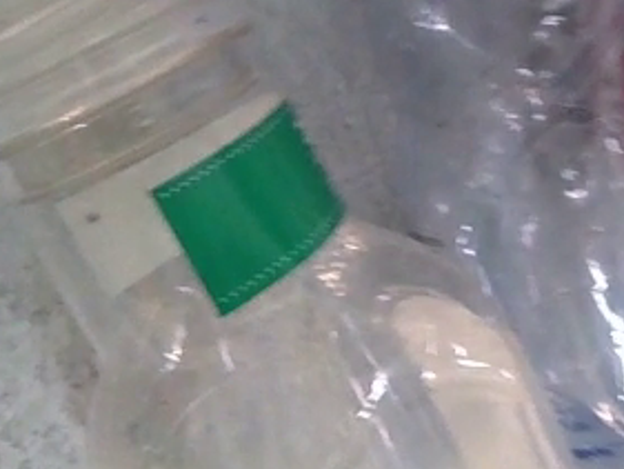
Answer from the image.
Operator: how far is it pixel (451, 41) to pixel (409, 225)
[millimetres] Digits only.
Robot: 39
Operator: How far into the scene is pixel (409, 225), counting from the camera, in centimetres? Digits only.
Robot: 17.9
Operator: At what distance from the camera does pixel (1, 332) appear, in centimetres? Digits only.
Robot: 13.9
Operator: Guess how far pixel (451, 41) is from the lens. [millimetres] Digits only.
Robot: 178
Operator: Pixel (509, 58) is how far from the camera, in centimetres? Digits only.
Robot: 18.7
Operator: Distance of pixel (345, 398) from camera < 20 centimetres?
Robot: yes
